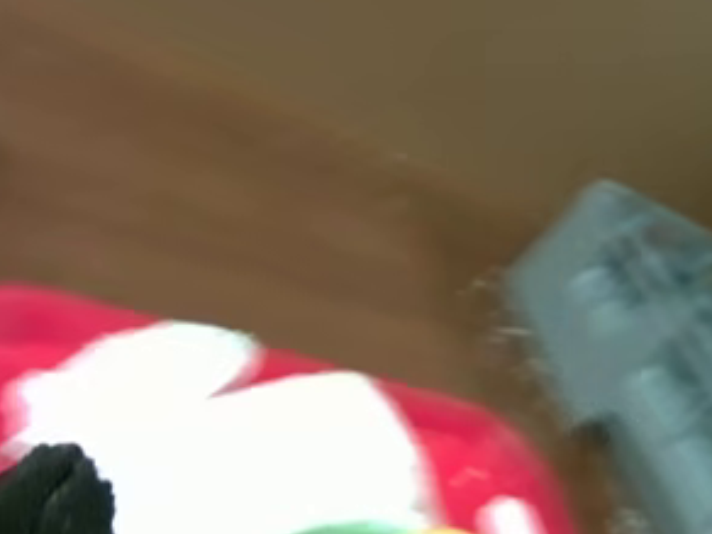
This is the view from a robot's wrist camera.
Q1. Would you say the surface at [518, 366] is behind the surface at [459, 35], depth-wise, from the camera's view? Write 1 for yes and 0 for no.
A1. 0

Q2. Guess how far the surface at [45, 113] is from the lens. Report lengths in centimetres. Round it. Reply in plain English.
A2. 46 cm.

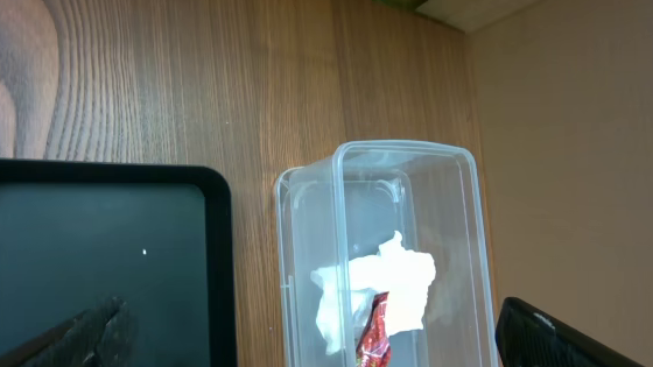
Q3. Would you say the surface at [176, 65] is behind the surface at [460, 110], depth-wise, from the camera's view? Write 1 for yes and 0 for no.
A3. 0

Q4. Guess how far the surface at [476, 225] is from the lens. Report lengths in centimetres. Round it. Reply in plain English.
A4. 41 cm.

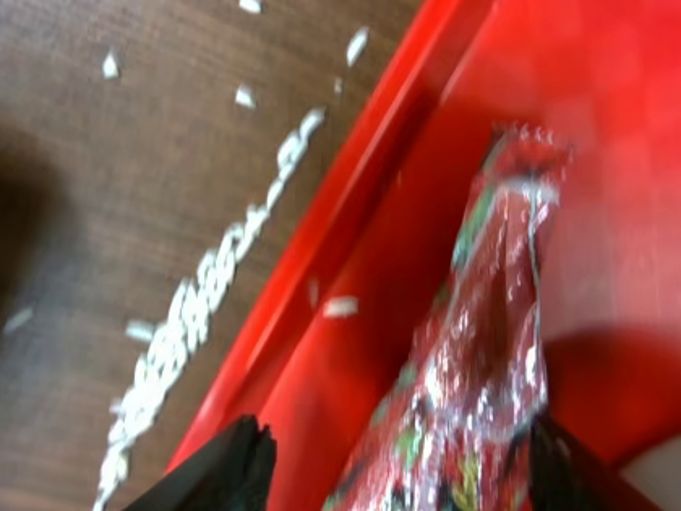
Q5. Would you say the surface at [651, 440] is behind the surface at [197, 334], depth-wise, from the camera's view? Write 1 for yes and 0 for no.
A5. 1

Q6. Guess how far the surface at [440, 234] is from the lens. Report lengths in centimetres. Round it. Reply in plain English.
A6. 12 cm.

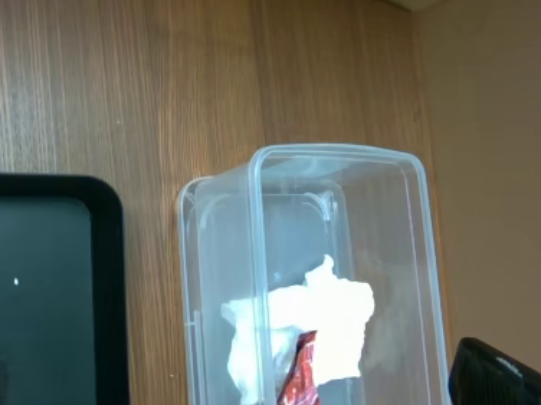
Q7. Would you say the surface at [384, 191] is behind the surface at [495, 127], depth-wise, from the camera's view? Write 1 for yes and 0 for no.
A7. 0

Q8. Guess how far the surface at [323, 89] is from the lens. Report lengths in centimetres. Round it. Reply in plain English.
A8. 51 cm.

